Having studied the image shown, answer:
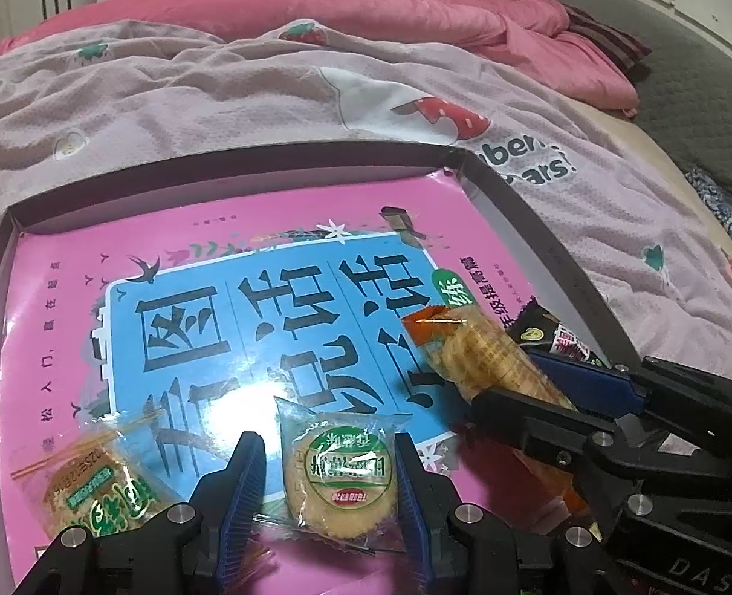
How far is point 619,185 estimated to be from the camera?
1.127 ft

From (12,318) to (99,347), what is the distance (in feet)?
0.184

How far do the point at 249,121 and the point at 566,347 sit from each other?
0.875ft

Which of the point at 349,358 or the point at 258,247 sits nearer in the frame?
the point at 349,358

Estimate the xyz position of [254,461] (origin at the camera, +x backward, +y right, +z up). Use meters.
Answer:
(-0.095, -0.031, -0.046)

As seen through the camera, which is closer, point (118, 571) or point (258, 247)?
point (118, 571)

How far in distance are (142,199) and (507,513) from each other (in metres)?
0.236

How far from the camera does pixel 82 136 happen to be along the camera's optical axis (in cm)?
21.7

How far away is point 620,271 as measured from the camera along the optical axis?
0.248 m

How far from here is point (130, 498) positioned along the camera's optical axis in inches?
2.98

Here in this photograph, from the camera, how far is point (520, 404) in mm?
111

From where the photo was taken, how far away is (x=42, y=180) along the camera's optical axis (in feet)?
0.602

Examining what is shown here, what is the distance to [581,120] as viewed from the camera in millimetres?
428

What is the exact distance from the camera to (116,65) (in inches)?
10.51

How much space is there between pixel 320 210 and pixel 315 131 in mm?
105

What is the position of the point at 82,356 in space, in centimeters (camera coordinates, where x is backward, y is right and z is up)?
(-12.3, -11.9, -2.1)

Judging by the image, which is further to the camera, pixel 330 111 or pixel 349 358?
pixel 330 111

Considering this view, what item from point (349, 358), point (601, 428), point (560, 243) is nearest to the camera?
point (601, 428)

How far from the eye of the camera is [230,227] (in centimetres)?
18.8

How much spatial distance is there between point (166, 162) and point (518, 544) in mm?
221

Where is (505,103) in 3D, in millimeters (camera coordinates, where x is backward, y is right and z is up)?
(-412, 182, 253)

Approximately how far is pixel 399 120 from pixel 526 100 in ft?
0.822

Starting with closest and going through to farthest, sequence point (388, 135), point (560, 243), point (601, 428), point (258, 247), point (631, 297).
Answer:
point (601, 428)
point (258, 247)
point (560, 243)
point (631, 297)
point (388, 135)
